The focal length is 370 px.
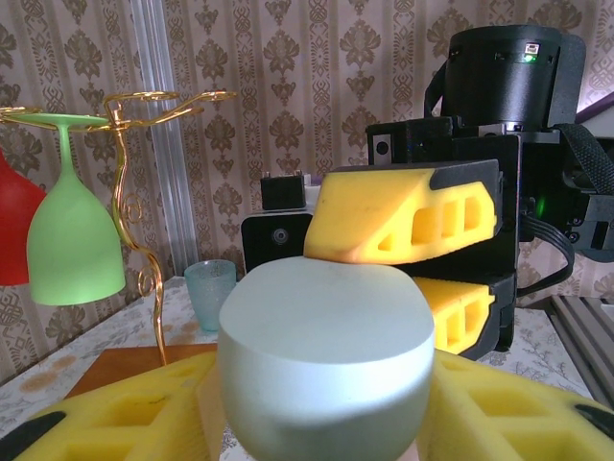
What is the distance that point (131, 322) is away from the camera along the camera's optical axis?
627 mm

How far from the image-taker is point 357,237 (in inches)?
3.66

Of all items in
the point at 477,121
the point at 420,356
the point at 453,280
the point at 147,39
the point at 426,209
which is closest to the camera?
the point at 420,356

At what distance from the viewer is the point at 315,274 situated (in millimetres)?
86

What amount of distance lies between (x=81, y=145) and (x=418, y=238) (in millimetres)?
653

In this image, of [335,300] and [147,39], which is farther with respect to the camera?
[147,39]

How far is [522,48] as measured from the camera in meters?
0.19

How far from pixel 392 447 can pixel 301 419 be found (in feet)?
0.06

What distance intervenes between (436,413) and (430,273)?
0.301 feet

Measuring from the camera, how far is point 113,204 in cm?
37.6

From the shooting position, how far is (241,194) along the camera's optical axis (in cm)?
77.0

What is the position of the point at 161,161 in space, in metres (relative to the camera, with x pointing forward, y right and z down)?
(0.768, -0.307, -0.143)

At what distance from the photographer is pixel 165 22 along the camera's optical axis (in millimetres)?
709

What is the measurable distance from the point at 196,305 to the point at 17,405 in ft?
0.78

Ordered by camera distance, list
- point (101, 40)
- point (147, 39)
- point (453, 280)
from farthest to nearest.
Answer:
point (147, 39) > point (101, 40) > point (453, 280)

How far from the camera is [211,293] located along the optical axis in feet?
1.82

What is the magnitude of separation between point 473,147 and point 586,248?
0.424 ft

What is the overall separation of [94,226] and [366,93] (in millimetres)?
477

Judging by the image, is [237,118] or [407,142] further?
[237,118]

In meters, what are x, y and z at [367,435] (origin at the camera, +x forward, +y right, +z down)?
(0.063, 0.010, 0.035)

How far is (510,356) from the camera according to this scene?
1.599 ft

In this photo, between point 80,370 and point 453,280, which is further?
point 80,370

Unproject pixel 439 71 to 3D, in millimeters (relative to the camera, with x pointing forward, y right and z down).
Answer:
(228, 80, -98)
